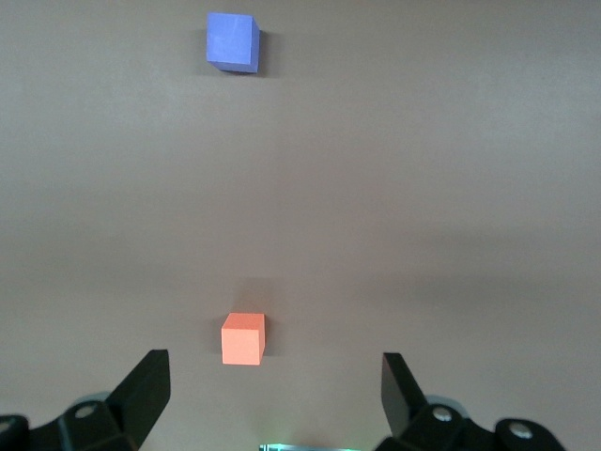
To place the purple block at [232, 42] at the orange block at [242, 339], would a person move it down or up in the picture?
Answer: down
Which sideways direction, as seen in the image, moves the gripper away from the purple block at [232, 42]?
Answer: right
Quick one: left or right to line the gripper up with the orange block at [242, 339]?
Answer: left
